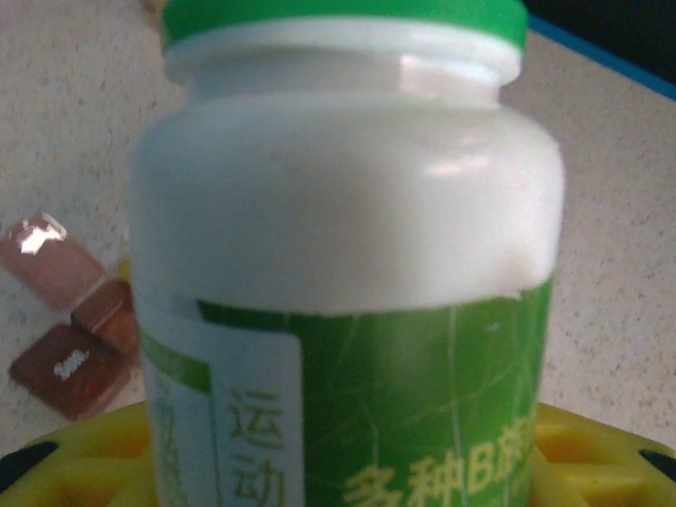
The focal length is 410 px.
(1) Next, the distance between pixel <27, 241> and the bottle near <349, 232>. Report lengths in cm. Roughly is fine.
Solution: 19 centimetres
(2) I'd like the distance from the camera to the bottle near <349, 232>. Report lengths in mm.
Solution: 41 millimetres
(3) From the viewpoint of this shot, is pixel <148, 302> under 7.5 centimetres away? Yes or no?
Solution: yes
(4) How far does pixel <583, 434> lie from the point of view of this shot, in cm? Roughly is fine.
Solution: 7 centimetres
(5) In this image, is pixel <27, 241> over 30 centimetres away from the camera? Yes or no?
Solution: no
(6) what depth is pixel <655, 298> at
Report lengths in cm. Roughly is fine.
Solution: 28 centimetres
